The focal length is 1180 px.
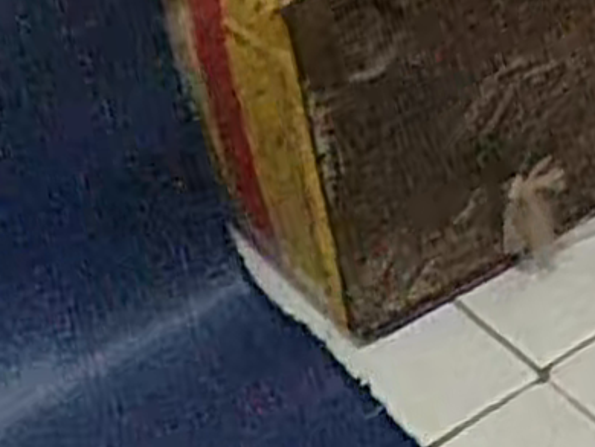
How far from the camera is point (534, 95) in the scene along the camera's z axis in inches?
26.64

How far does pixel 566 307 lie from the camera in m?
0.748

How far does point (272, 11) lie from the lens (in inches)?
23.23

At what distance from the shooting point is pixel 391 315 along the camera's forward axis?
2.330ft

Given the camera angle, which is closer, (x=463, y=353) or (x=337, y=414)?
(x=337, y=414)

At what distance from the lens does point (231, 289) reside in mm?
715

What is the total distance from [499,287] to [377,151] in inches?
5.71

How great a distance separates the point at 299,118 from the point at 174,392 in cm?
17.1

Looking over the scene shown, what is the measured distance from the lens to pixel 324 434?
0.636m

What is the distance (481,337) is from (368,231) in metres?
0.109

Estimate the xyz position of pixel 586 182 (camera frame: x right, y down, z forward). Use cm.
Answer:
(18.5, -2.6, 74.0)

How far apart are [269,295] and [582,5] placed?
0.257 meters

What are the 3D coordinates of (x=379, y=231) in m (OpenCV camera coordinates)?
(0.047, 0.004, 0.679)

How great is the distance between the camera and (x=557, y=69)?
2.223 feet

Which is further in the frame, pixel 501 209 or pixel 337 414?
pixel 501 209

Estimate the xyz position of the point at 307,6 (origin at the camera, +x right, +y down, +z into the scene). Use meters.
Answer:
(0.005, -0.105, 0.574)

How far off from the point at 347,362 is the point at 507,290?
117 millimetres

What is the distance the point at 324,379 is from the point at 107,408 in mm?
120

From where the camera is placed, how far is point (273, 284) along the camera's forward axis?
731 millimetres

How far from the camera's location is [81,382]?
0.671m
